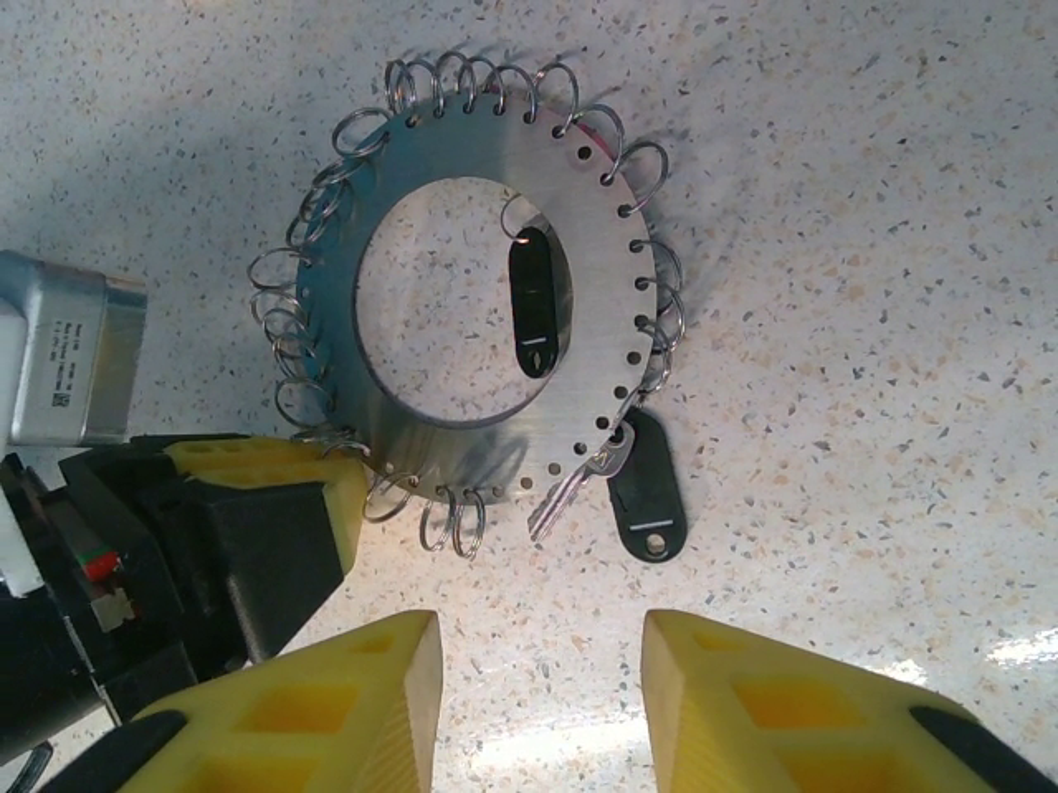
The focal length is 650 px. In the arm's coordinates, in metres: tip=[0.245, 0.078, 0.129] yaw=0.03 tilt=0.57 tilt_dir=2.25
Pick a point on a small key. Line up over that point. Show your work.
Small key: pixel (604, 463)
Going straight down, the gripper lands at: (674, 506)
Error right in the picture ≈ -0.022 m
Error up in the picture ≈ 0.014 m
Picture right, in the arm's axes = (cos(yaw), sin(yaw)) = (cos(0.03), sin(0.03)) = (1.000, 0.030)
Picture up, in the arm's axes = (-sin(yaw), cos(yaw)) = (-0.030, 1.000)
Move = error right × picture right + error up × picture up = -0.022 × (1.000, 0.030) + 0.014 × (-0.030, 1.000) = (-0.022, 0.013) m
Goal = tip + move = (0.245, 0.078) + (-0.022, 0.013) = (0.223, 0.091) m
Length of the move = √((-0.022)² + 0.013²) = 0.026 m
Already lined up (within 0.02 m)? 0.026 ≥ 0.02, so no
